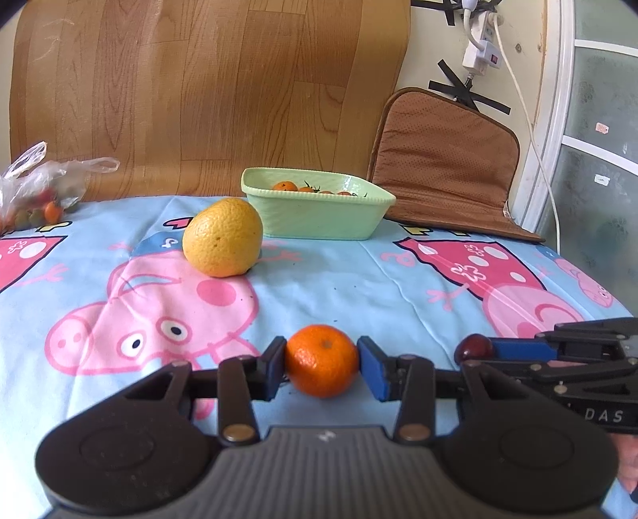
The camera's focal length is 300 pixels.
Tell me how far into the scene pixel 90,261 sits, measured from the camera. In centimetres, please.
It's roughly 21.5cm from the lens.
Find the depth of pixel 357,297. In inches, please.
Around 9.2in.
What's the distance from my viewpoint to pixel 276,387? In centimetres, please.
Roughly 11.6cm.
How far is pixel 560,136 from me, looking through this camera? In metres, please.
I'd estimate 0.480m.
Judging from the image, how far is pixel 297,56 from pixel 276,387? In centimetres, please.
About 46.5cm apart.
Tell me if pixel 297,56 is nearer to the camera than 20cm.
no
